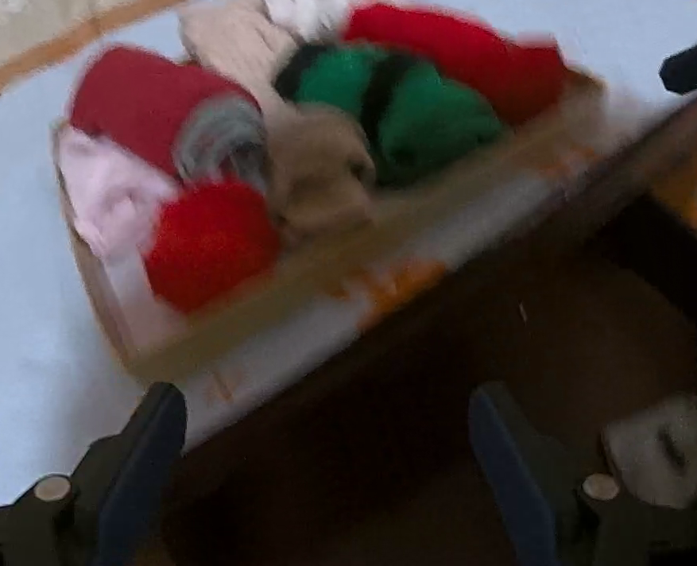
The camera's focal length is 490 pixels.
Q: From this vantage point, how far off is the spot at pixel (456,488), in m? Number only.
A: 0.281
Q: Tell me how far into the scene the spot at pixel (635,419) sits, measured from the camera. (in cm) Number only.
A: 28.9
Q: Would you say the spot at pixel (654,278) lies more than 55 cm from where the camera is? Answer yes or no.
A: no
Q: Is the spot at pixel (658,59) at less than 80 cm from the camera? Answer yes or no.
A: yes
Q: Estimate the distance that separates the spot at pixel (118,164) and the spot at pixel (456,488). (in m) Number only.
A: 0.275
